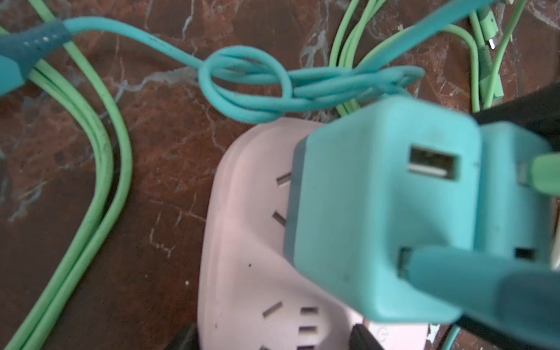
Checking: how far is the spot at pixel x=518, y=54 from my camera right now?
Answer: about 19.3 cm
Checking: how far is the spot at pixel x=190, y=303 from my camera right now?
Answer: about 10.2 cm
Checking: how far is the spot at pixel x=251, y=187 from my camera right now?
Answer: about 8.4 cm
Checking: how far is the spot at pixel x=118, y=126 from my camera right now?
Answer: about 9.4 cm
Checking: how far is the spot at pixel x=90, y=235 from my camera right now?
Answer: about 8.7 cm
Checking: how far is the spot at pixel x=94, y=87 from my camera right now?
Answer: about 9.4 cm
